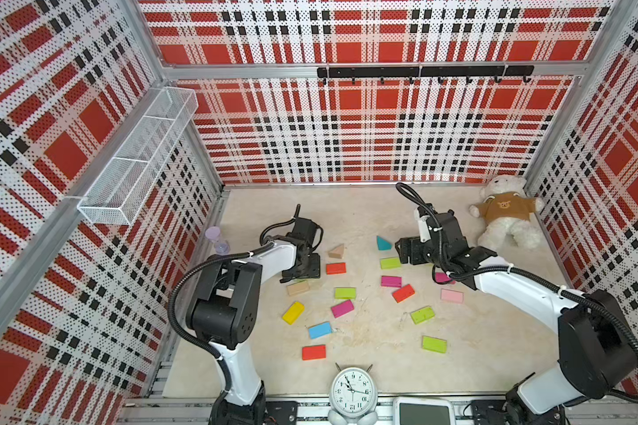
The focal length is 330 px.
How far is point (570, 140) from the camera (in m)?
1.028
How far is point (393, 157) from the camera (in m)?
1.213
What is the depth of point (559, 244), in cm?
108.0
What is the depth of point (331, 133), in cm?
111.9
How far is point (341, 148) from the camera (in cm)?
117.4
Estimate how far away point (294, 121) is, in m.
1.071
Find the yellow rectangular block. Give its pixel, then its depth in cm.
(296, 309), 91.6 cm
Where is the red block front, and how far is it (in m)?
(313, 352), 0.848 m
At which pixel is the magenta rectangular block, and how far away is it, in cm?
(339, 310), 91.9 cm
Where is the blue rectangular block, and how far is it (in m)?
(323, 329), 0.884 m
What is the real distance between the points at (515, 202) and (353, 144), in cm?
57.7
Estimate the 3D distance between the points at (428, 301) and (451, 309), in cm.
7.0
